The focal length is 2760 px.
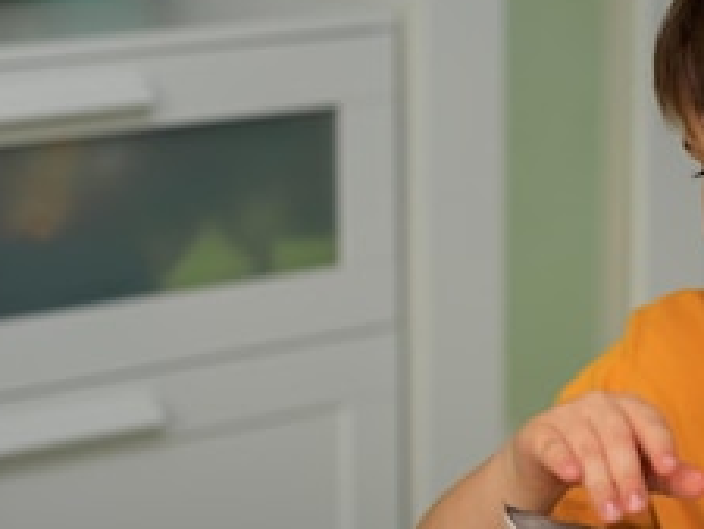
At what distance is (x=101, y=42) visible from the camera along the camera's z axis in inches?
99.5

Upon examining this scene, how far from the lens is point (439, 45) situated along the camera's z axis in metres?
2.67

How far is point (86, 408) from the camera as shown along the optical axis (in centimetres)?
255

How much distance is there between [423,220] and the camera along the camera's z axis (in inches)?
106

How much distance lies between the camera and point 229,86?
8.57ft

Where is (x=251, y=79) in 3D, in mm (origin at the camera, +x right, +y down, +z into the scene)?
(-94, -174, 2623)

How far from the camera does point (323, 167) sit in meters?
2.69

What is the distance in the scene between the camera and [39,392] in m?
2.54

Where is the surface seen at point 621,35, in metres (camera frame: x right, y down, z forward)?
(0.27, -0.23, 2.75)

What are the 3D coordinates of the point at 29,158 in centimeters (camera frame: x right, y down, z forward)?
(-29, -10, 254)

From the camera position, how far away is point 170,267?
104 inches

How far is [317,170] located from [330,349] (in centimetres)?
17

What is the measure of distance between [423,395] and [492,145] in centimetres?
26

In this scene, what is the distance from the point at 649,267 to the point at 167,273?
49 cm

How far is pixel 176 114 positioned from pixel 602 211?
47 centimetres

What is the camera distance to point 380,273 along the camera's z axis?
2.71m

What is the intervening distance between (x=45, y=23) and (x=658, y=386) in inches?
44.7

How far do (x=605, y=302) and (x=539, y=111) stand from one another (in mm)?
214
